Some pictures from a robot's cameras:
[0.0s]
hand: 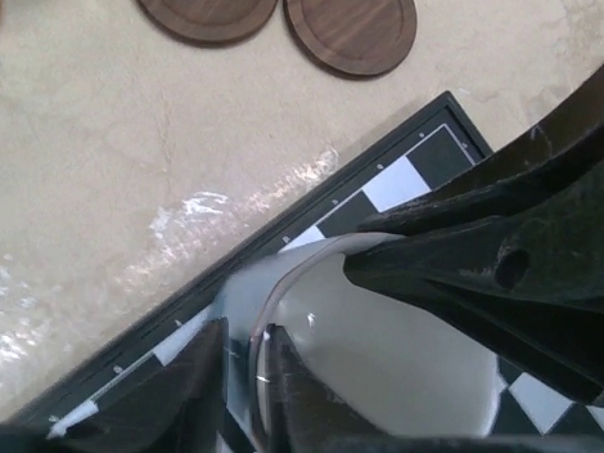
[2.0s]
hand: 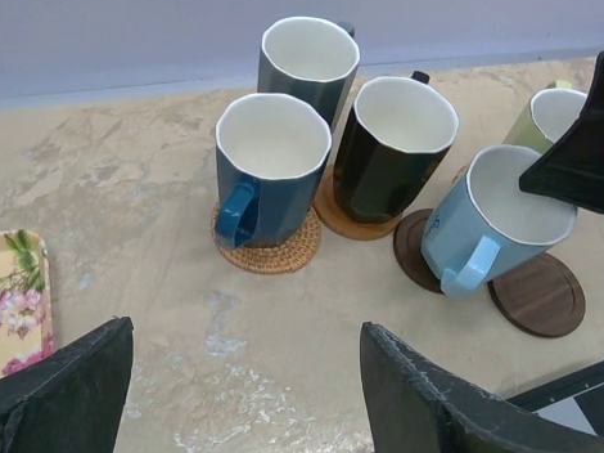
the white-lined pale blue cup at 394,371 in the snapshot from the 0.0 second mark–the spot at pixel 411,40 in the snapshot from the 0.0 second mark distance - 233 millimeters
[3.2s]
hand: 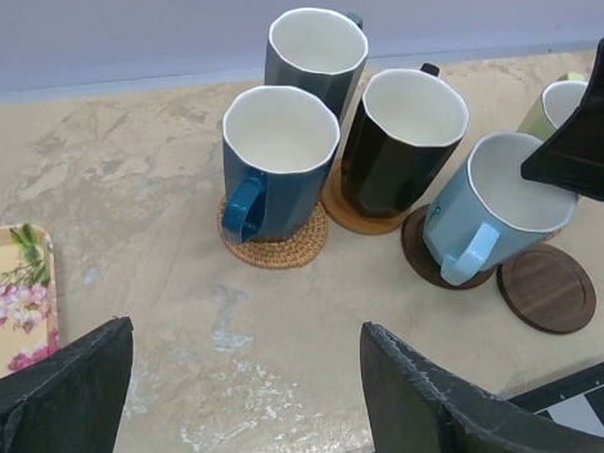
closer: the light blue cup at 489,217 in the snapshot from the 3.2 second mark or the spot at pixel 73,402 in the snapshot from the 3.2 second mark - the spot at pixel 73,402 in the snapshot from the 3.2 second mark
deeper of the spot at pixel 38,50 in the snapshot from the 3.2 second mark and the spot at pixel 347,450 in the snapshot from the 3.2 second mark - the spot at pixel 38,50 in the snapshot from the 3.2 second mark
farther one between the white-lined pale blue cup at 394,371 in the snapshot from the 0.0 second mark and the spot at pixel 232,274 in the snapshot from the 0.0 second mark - the spot at pixel 232,274 in the snapshot from the 0.0 second mark
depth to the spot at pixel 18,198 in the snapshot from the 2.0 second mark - 431 millimeters
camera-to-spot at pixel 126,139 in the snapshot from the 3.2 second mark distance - 479 millimeters
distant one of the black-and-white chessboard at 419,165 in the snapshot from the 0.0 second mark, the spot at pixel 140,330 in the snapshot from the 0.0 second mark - the black-and-white chessboard at 419,165 in the snapshot from the 0.0 second mark
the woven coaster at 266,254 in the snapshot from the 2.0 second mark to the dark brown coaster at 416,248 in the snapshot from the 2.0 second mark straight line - 138 millimeters
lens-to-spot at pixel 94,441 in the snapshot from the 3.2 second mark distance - 111 millimeters
